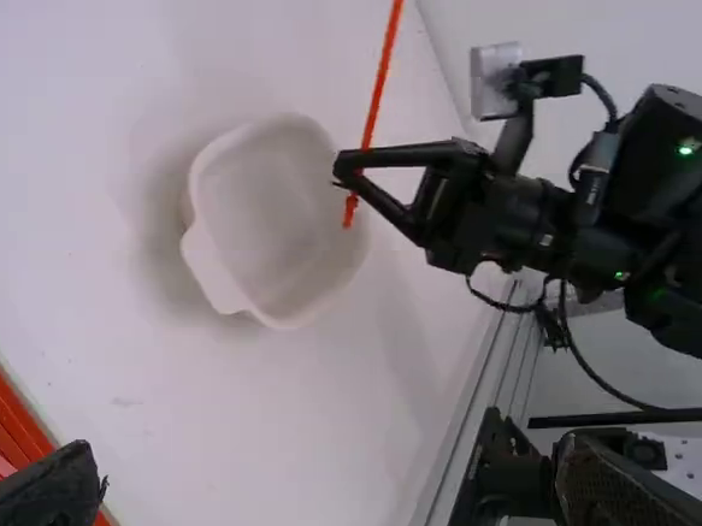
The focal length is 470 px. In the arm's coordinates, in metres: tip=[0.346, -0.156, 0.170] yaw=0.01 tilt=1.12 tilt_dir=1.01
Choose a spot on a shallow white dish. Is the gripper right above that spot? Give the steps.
Shallow white dish: at (266, 247)
Going straight down, the gripper lands at: (9, 479)
Offset right in the image ≈ 0.148 m
Offset up in the image ≈ 0.182 m
Image right, in the arm's axes = (cos(yaw), sin(yaw)) = (cos(0.01), sin(0.01)) = (1.000, 0.010)
Image up, in the arm's axes = (-sin(yaw), cos(yaw)) = (-0.010, 1.000)
Move = offset right × image right + offset up × image up = 0.148 × (1.000, 0.010) + 0.182 × (-0.010, 1.000) = (0.146, 0.183) m
Target = tip + move = (0.346, -0.156) + (0.146, 0.183) = (0.492, 0.027) m
Length of the move = √(0.146² + 0.183²) = 0.234 m
Lined up (within 0.02 m)? 0.234 ≥ 0.02, so no
